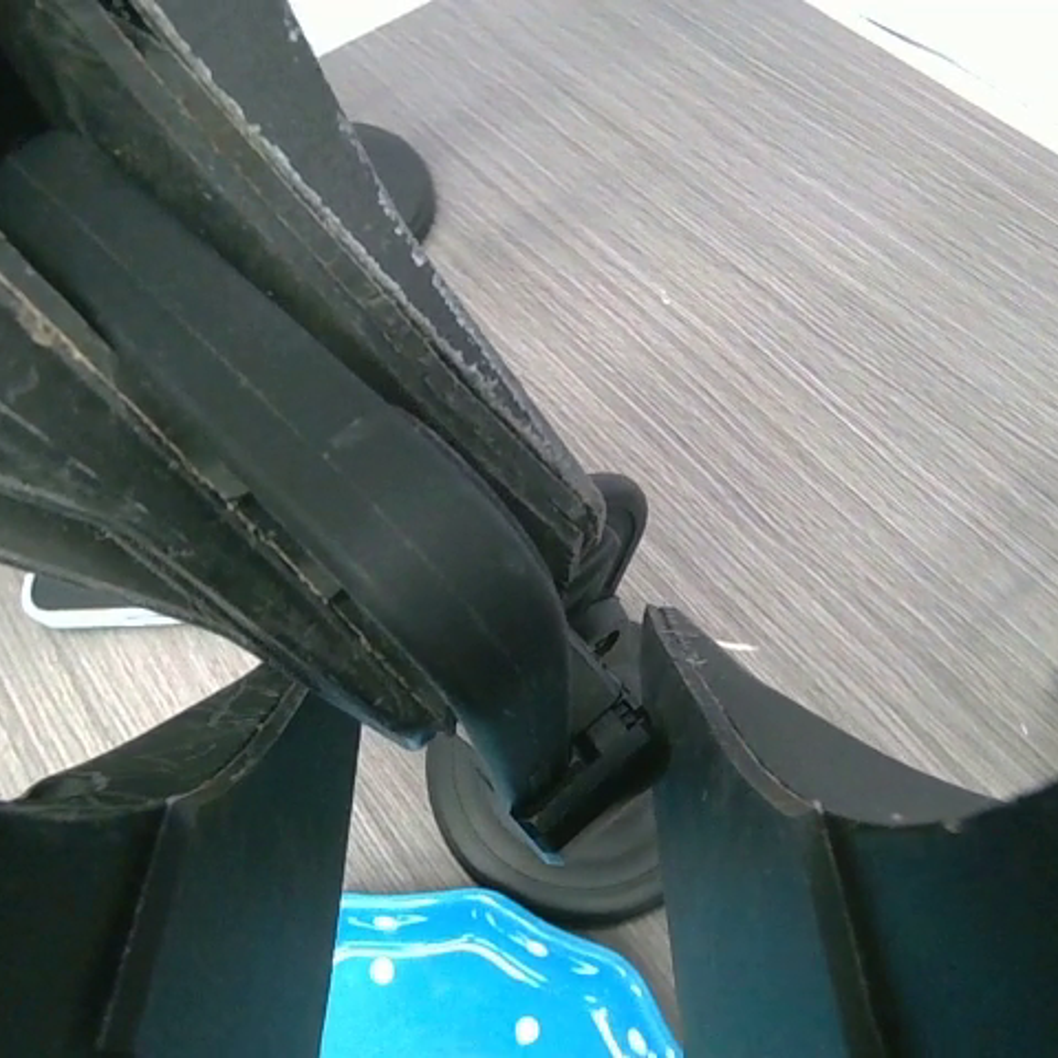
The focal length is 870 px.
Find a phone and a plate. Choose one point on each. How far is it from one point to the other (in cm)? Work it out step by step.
Phone: pixel (58, 605), depth ≈ 34.5 cm
Plate: pixel (444, 975), depth ≈ 27.8 cm
Offset across the image ≈ 19.7 cm
Depth offset = 34.5 − 27.8 = 6.7 cm
Distance = √(offset across the image² + depth offset²) = √(19.7² + 6.7²) = 20.8 cm
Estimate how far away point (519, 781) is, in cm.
10.2
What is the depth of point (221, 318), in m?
0.073
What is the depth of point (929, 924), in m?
0.048
